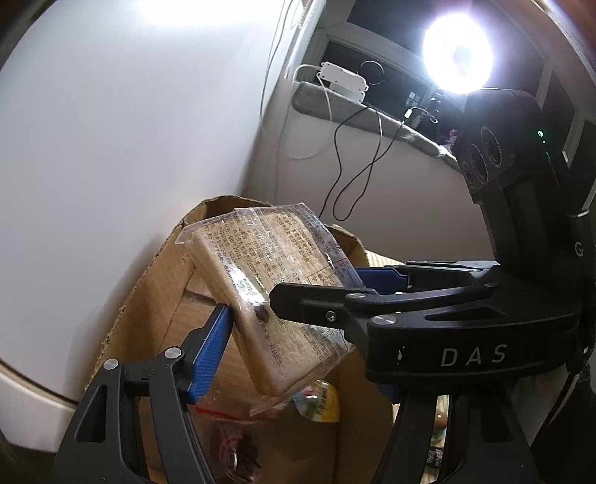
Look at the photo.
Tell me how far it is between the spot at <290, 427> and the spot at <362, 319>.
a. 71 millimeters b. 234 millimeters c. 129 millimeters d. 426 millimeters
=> c. 129 millimeters
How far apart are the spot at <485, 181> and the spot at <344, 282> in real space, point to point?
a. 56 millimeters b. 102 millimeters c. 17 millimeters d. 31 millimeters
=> b. 102 millimeters
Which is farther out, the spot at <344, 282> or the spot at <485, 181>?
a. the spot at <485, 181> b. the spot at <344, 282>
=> b. the spot at <344, 282>
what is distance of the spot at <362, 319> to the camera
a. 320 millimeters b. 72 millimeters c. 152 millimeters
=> b. 72 millimeters
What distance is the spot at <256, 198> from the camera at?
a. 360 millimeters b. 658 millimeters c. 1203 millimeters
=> b. 658 millimeters
